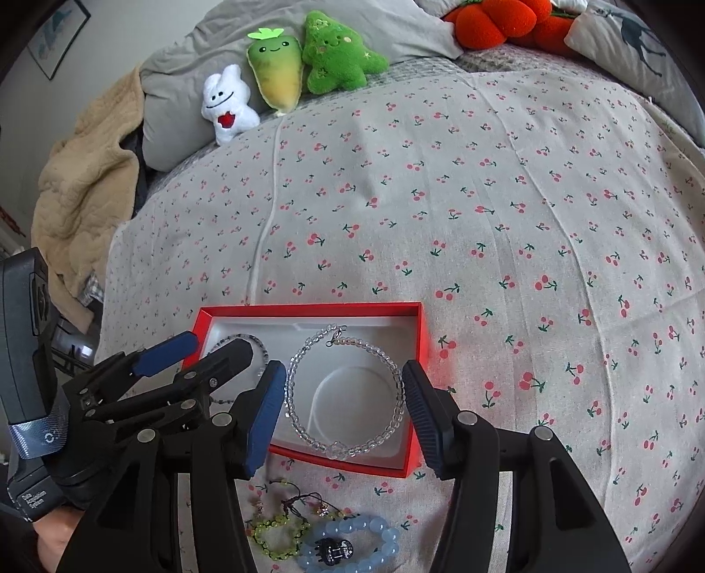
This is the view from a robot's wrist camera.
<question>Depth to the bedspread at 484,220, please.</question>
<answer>201 millimetres.</answer>
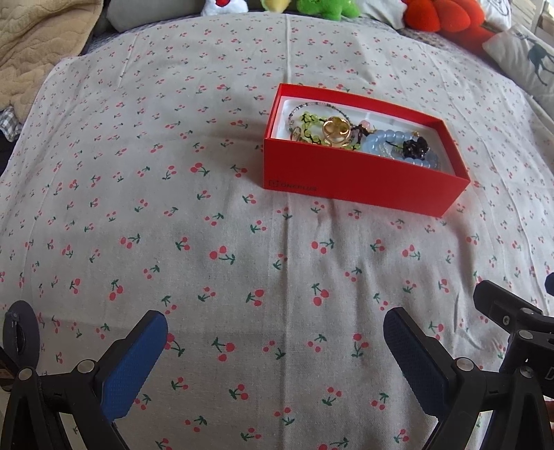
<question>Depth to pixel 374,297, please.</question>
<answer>177 millimetres.</answer>
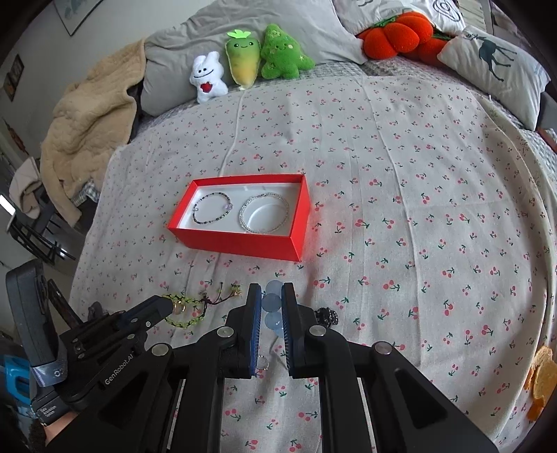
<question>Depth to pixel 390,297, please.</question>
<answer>197 millimetres.</answer>
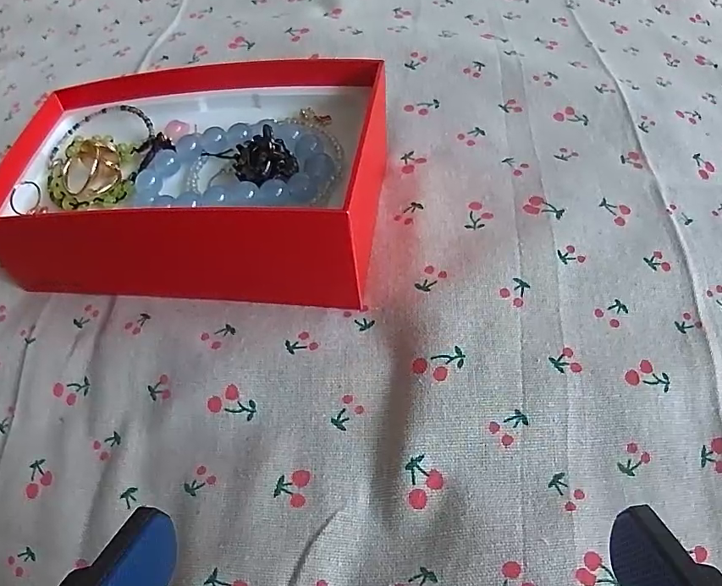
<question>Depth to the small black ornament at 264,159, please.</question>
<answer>193 millimetres.</answer>
